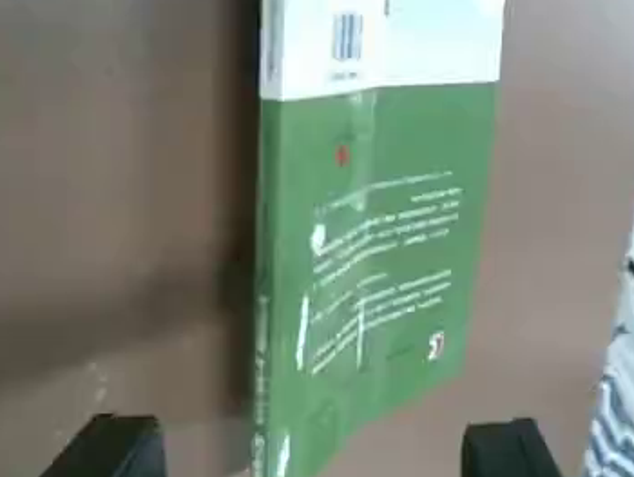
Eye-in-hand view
Prompt: Depth order question: does the spot at [602, 263] come after the spot at [524, 116] going away from the camera? True or false?
Response: True

Prompt: what is the distance from camera to the spot at [589, 216] minus the distance to the spot at [290, 91]
(Unit: millimetres) Number only.
Response: 279

Prompt: The spot at [26, 142] — depth in millimetres? Number only.
Response: 231

Prompt: Tell me if the spot at [125, 301] is beyond 100 mm from the camera. True or false?
Response: True

